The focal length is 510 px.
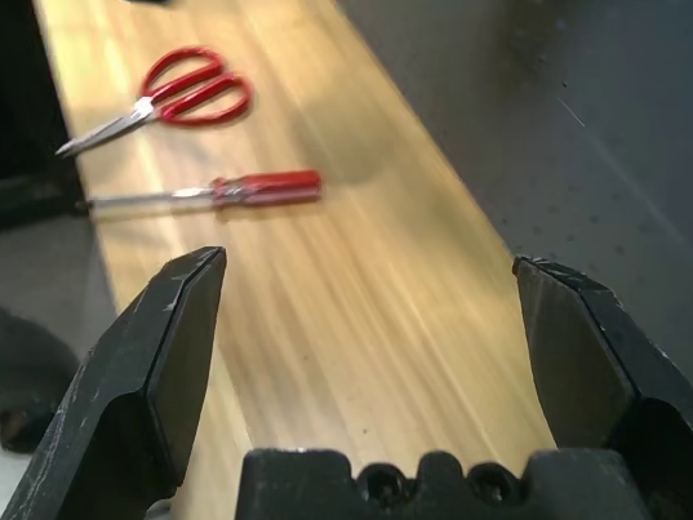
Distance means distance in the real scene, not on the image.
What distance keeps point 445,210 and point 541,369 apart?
0.325 m

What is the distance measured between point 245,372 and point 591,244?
24.2cm

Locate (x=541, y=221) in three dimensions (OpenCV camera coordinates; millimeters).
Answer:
(141, -28, 374)

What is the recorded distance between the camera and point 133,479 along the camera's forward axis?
0.081m

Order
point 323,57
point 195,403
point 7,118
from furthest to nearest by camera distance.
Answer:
point 7,118, point 323,57, point 195,403

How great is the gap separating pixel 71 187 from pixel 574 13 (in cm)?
95.5

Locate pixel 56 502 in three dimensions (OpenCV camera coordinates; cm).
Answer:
(-3.5, 2.9, 6.1)

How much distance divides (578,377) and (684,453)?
0.074 feet

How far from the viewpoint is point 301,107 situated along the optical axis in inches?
18.22

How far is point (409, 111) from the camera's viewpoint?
1.582 ft

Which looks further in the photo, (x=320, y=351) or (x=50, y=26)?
(x=50, y=26)

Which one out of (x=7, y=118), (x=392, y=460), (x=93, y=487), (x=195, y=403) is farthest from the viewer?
(x=7, y=118)

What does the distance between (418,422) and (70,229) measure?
0.954 metres

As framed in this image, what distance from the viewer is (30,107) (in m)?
0.775

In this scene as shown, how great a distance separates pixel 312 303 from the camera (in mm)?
367

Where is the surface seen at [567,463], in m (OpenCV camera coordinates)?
(0.027, 0.025, 0.064)

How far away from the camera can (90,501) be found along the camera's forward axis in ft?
0.222

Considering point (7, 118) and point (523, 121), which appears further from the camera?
point (7, 118)

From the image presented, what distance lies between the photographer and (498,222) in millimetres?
420

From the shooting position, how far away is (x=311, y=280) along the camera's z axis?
376 mm

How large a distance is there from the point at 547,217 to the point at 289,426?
228mm

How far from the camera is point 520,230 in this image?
39.8 centimetres

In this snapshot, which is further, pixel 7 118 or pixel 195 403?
pixel 7 118
